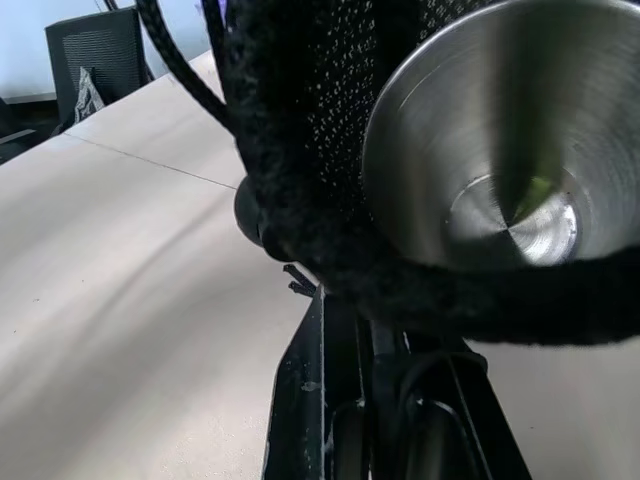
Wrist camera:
Tell me the distance from the viewpoint to point <408, 110>. Use millimeters. Tell me briefly.
Point <408, 110> appears at a camera distance of 84 millimeters.

What is the depth value of point <159, 301> (millimeters)? Tell me briefly.
The depth of point <159, 301> is 239 millimeters.

how far away is point <566, 355> from the camera in this shot
Use millimeters. Tell me briefly.
The distance from the camera to point <566, 355> is 115 millimeters.

What's the camera depth reading for point <472, 123> (millimeters)? Tell me briefly.
Point <472, 123> has a depth from the camera of 83 millimeters.

Does point <79, 463> fall at a range of less than 80 millimeters from the camera? True or false?
false

Of point <481, 186> and point <66, 342>, which lies nearer to the camera? Answer in a sentence.
In this photo, of point <481, 186> and point <66, 342>, the one closer to the camera is point <481, 186>.

